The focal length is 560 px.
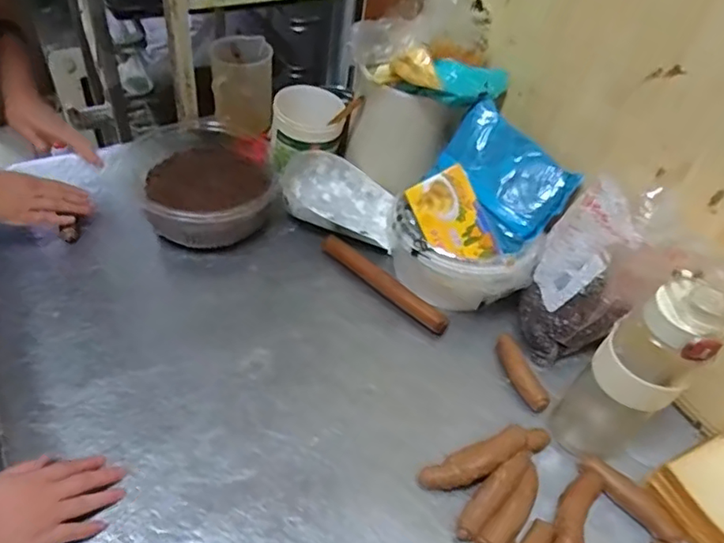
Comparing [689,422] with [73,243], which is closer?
[689,422]

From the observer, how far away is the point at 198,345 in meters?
0.726

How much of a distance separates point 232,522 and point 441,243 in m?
0.472

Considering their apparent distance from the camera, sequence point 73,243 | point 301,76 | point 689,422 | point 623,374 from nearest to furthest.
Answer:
point 623,374 < point 689,422 < point 73,243 < point 301,76

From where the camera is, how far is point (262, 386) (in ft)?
2.304

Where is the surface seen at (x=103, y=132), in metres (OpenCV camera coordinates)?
(-0.705, -0.373, 1.510)

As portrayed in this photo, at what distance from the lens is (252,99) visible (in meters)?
1.024

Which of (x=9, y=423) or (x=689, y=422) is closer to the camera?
(x=9, y=423)

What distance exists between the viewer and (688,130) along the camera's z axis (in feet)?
2.233

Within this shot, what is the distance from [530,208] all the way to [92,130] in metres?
1.156

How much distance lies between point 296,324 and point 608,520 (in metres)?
0.460

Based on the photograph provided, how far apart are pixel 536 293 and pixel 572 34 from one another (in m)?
0.344

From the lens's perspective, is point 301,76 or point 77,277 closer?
point 77,277

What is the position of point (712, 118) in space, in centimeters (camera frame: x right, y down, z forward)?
(37.6, -16.1, 65.6)

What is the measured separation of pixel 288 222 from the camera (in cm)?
93.1

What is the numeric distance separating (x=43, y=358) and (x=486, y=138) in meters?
0.684

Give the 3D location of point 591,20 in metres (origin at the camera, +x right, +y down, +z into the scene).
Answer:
(0.286, -0.311, 0.768)

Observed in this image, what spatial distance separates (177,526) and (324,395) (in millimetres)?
237

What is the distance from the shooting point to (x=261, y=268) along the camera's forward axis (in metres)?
0.853

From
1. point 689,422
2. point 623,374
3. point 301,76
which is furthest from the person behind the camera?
point 301,76

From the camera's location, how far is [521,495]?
0.617m

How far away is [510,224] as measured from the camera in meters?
0.828

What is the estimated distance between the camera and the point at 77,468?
0.579m
